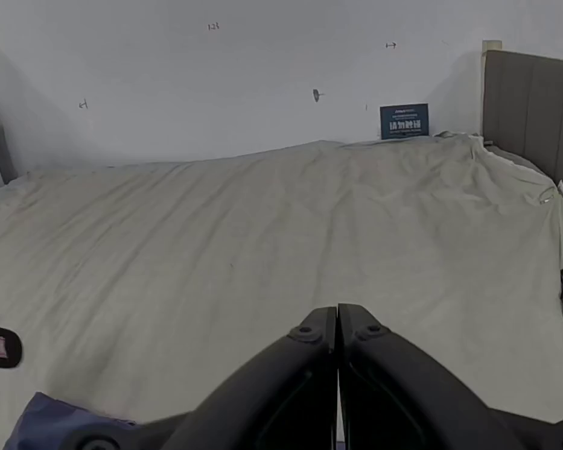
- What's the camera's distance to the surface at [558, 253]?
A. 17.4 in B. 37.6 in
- A
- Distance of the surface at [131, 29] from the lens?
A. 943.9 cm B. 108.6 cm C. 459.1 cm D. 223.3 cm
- B
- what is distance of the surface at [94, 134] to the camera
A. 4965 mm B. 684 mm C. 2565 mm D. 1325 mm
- D
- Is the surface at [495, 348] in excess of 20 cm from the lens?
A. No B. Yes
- B
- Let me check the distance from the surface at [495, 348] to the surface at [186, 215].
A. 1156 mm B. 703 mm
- B
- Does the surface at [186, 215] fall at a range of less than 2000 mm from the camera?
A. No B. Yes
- B
